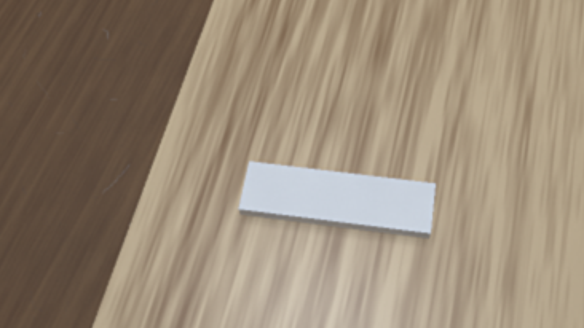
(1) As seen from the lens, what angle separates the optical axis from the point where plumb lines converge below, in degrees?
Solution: 31°
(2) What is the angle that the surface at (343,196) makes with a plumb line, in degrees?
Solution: 90°
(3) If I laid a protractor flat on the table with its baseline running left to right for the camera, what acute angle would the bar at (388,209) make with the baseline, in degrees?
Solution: 10°
